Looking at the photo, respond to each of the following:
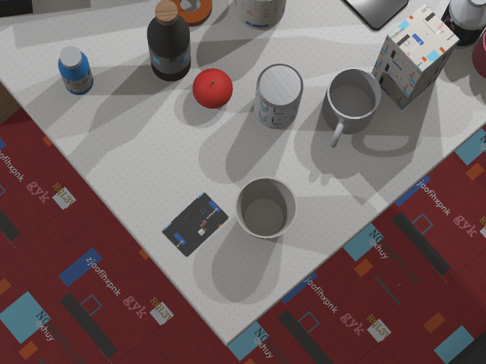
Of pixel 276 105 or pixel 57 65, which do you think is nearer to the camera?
pixel 276 105

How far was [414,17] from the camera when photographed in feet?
5.925

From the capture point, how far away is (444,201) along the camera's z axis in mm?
2882

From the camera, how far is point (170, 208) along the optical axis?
1.940 m

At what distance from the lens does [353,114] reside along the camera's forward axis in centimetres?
197.4

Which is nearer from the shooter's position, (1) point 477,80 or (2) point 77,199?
(1) point 477,80

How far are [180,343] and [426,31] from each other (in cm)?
120.2

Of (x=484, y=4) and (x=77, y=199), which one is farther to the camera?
(x=77, y=199)

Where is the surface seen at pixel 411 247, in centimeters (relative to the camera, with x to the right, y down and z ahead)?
(36.4, 14.2, 285.9)

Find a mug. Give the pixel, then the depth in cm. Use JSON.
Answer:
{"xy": [350, 101], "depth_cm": 197.7}

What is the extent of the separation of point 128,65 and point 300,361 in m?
1.029

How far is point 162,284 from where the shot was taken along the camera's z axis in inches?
111.33

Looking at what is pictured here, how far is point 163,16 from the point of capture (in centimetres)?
176.0

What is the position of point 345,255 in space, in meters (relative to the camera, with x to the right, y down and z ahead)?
(0.221, 0.158, 2.851)

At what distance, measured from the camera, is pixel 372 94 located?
1.948 meters

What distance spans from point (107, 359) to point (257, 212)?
964 millimetres

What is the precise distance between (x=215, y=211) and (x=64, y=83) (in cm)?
29.2

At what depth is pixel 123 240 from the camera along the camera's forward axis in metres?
2.846
